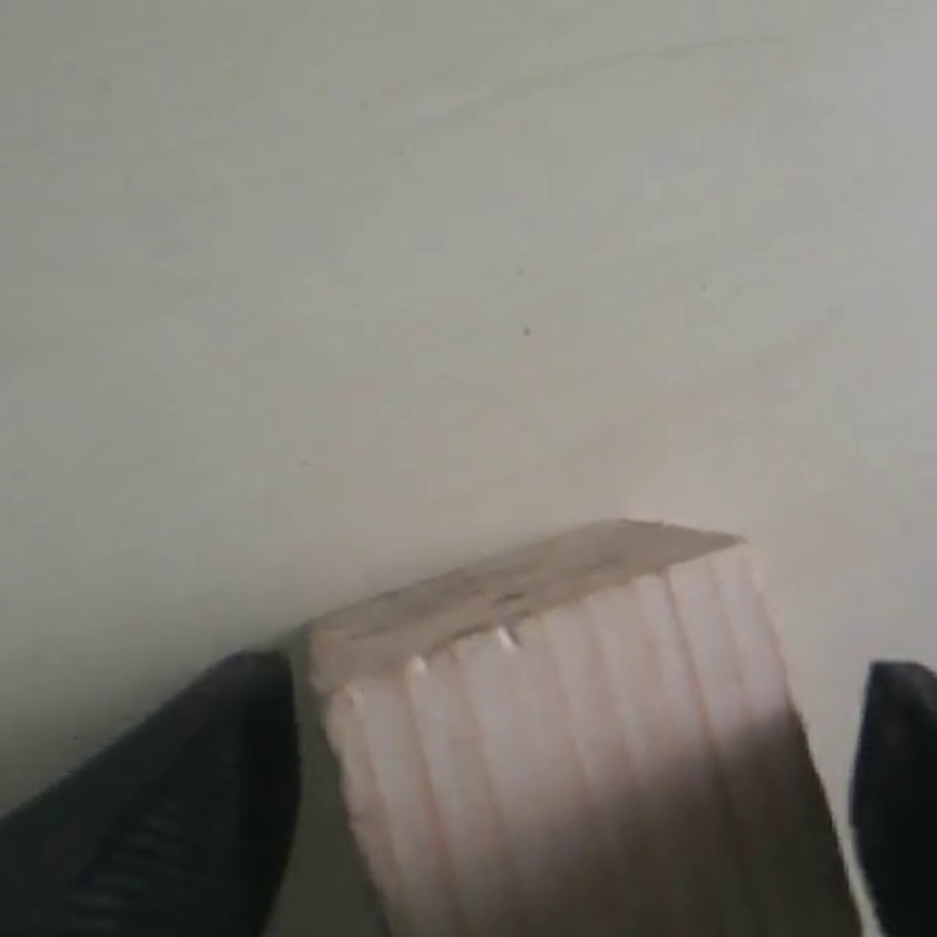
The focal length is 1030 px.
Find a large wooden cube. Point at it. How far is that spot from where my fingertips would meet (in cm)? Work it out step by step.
Where the fingertips would meet: at (592, 732), depth ≈ 12.0 cm
Large wooden cube: at (589, 809), depth ≈ 10.5 cm
Ahead = object depth - fingertip depth = 10.5 - 12.0 = -1.5 cm
Right of the fingertips ≈ -0.1 cm
Down from the fingertips ≈ 0.4 cm
Total distance = √(ahead² + right² + down²) = √((-1.5)² + (-0.1)² + 0.4²) = 1.6 cm
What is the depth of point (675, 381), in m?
0.159
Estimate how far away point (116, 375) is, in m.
0.140
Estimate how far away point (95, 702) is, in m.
0.140
